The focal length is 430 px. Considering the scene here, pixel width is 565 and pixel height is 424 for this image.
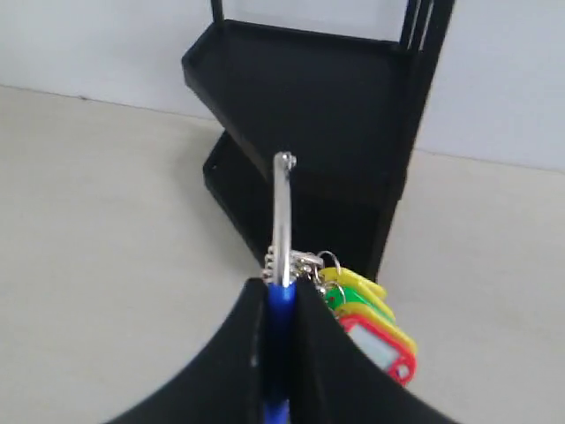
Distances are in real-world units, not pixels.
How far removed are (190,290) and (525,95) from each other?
46.3 cm

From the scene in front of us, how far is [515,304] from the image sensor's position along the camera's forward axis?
0.47m

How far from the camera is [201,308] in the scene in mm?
462

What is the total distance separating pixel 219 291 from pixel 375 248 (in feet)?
0.61

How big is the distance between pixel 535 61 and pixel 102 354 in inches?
22.27

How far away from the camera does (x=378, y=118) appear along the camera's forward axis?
0.39m

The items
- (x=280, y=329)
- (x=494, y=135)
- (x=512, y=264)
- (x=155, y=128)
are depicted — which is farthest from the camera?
(x=155, y=128)

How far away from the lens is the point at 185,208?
566 mm

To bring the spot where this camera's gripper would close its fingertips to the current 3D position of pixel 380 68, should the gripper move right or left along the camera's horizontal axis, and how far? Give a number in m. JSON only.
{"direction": "right", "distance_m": 0.101}

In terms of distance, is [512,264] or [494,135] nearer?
[512,264]

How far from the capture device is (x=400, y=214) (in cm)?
56.1

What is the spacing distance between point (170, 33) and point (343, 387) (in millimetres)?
599

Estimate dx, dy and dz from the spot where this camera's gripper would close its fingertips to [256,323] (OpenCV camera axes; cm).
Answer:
(-0.5, -0.5, -3.0)

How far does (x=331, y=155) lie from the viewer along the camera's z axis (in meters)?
0.36

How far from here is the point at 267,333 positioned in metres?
0.10

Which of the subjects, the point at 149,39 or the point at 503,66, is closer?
the point at 503,66

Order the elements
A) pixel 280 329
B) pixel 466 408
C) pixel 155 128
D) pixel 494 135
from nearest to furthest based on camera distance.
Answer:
1. pixel 280 329
2. pixel 466 408
3. pixel 494 135
4. pixel 155 128

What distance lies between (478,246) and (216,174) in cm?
34.1

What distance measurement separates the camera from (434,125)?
59.9cm

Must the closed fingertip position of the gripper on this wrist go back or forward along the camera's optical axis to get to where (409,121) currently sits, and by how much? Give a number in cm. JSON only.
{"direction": "forward", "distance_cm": 16.1}

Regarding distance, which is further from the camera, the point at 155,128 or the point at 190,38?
the point at 155,128

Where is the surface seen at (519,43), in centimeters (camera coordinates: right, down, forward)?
(27.0, -17.1, 49.9)

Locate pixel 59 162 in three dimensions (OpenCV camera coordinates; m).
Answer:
(-0.317, -0.044, 0.626)

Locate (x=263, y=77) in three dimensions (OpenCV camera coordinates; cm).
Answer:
(-1.8, -12.1, 45.0)

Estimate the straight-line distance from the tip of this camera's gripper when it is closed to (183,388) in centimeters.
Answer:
5.5

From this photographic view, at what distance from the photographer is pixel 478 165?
0.63 meters

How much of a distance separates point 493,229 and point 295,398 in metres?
0.52
